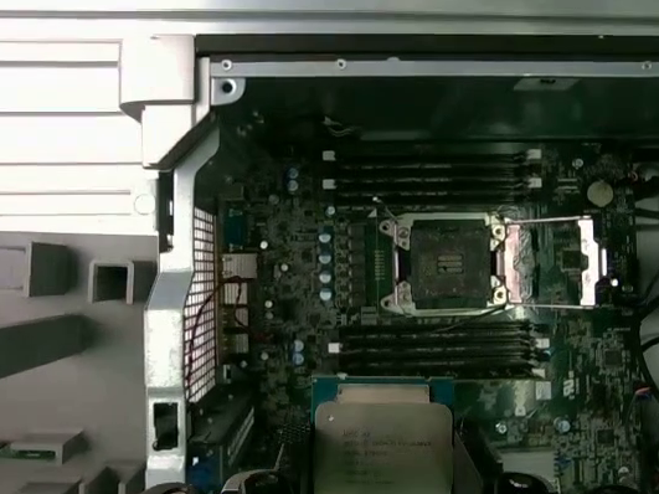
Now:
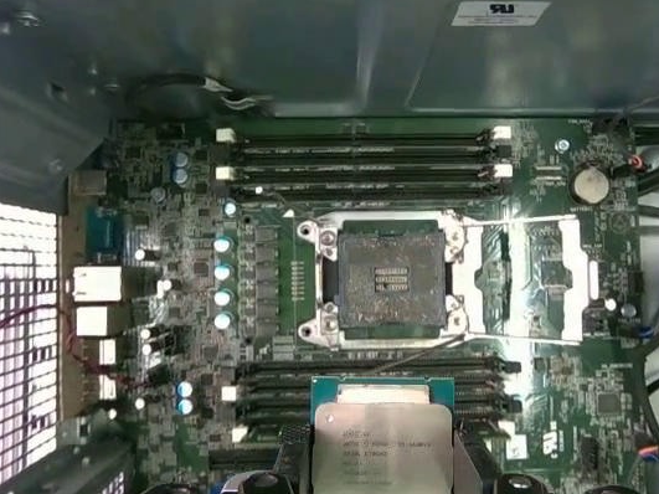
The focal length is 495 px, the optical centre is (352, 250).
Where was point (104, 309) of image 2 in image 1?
[245, 285]
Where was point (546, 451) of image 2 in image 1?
[565, 393]
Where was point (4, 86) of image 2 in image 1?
[228, 132]
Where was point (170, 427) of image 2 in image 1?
[283, 375]
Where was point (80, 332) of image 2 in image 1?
[227, 301]
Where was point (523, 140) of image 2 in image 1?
[548, 159]
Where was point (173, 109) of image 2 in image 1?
[290, 136]
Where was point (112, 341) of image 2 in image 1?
[245, 309]
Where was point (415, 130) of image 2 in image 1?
[467, 151]
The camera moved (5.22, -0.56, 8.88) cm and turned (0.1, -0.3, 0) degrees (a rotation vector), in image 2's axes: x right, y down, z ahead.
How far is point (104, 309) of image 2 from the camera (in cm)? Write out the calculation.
In image 1: (245, 285)
Lens distortion: small
With the camera's turn undone = (245, 285) rotated by (-0.1, 0.3, 0) degrees = (248, 286)
Shift in x = 248 − 104 = 144 px
Pixels from centre = 248 − 352 = -104 px
Depth = (focal length × move right − pixels from centre × move ahead) ÷ shift = (495 × 5.22 − (-104) × 8.88) ÷ 144 = (2583.9 − (-923.52)) ÷ 144 = 3507.42 ÷ 144 = 24.4 cm
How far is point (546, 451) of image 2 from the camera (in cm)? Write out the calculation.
In image 1: (565, 393)
Lens distortion: small
With the camera's turn undone = (565, 393) rotated by (-0.1, 0.3, 0) degrees = (568, 394)
Shift in y = 394 − 451 = -57 px
Pixels from centre = 394 − 250 = 144 px
Depth = (focal length × move down − pixels from centre × move ahead) ÷ shift = (495 × (-0.56) − 144 × 8.88) ÷ (-57) = (-277.2 − 1278.72) ÷ (-57) = -1555.92 ÷ (-57) = 27.3 cm
